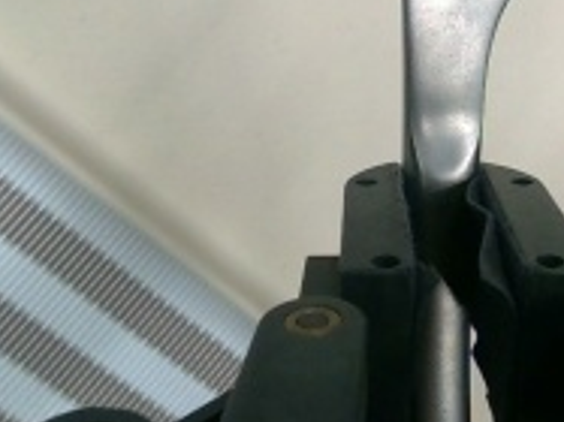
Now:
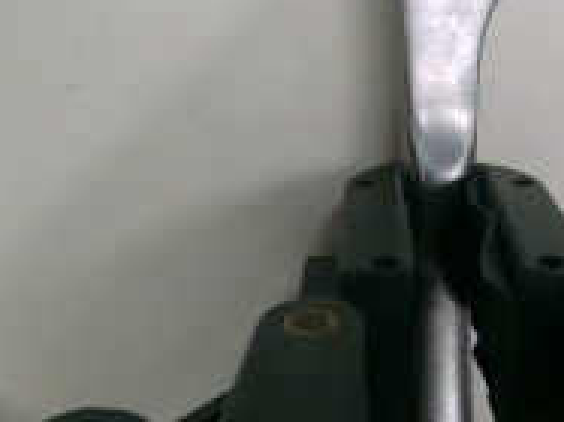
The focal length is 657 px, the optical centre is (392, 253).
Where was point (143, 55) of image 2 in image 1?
[251, 13]
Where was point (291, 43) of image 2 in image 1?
[329, 7]
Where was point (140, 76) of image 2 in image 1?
[249, 24]
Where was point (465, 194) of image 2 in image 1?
on the gripper
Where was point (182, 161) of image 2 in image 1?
[271, 72]
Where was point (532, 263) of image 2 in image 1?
on the gripper
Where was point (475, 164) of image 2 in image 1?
on the gripper
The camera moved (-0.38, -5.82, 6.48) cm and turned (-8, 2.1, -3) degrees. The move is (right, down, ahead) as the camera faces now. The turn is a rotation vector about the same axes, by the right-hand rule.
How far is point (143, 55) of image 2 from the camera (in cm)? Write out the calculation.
Same point in image 1: (251, 13)
Lens distortion: small
With the camera's turn undone = (251, 13) rotated by (8, -2.1, 3) degrees = (232, -108)
Parallax in y = -108 - 55 = -163 px
Pixels from centre = -108 - 253 = -361 px
Depth = (focal length * move down - pixels from centre * move ahead) / parallax = (657 * (-5.82) - (-361) * 6.48) / (-163) = (-3823.74 - (-2339.28)) / (-163) = -1484.46 / (-163) = 9.1 cm
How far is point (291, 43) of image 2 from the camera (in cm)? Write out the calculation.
Same point in image 1: (329, 7)
Lens distortion: small
With the camera's turn undone = (329, 7) rotated by (8, -2.1, 3) degrees = (316, -109)
Parallax in y = -109 - 43 = -152 px
Pixels from centre = -109 - 253 = -362 px
Depth = (focal length * move down - pixels from centre * move ahead) / parallax = (657 * (-5.82) - (-362) * 6.48) / (-152) = (-3823.74 - (-2345.76)) / (-152) = -1477.98 / (-152) = 9.7 cm
